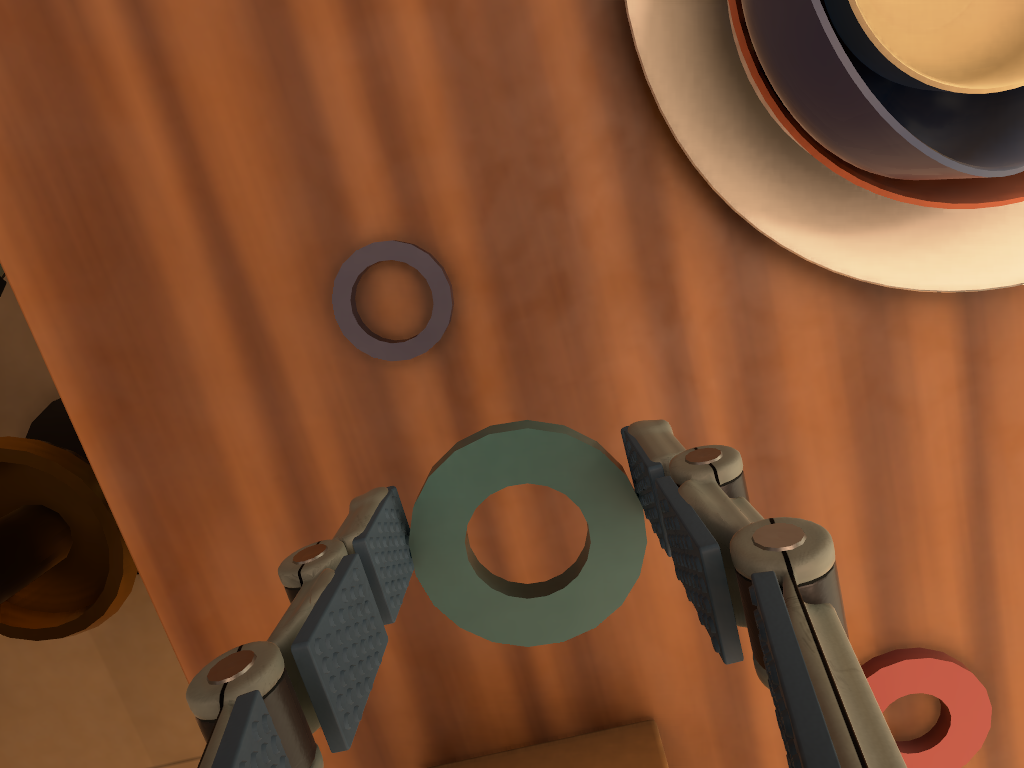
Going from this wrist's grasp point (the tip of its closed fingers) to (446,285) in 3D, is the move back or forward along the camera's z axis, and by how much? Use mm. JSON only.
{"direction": "forward", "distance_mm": 105}

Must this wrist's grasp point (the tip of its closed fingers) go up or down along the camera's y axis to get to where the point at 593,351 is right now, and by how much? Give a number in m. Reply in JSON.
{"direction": "up", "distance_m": 0.051}

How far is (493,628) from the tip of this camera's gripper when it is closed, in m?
0.04

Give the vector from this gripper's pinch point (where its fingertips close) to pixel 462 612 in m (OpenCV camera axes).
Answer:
(-0.016, 0.030, 0.020)

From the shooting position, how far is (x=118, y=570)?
0.91 m

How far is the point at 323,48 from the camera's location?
258 mm

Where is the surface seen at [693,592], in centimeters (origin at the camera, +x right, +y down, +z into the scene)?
(3.6, 4.2, 12.8)

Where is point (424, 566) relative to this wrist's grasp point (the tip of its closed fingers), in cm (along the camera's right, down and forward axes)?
(-2.7, 1.6, 1.7)

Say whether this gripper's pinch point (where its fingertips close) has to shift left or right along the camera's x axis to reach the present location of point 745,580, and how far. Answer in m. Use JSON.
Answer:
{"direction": "right", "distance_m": 0.037}

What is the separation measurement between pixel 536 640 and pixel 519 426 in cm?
6.6

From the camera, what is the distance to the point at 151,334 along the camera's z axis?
0.29 meters

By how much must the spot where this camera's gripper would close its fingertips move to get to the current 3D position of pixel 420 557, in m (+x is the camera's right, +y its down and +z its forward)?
(-0.028, 0.013, 0.016)

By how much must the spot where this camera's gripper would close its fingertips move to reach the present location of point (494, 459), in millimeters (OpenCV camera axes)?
(-6, -16, 9)

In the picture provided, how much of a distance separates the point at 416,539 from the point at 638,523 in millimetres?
63

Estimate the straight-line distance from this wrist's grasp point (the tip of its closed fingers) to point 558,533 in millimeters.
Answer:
146

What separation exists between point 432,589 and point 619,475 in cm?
6.4

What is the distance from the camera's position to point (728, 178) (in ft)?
0.82

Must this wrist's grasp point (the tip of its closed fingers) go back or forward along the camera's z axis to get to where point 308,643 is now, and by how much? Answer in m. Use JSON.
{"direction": "back", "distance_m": 0.052}

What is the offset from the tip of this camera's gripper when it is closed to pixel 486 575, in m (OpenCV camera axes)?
(-0.009, 0.020, 0.022)

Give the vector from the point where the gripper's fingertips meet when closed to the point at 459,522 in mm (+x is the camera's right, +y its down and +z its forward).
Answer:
(-16, 2, 13)
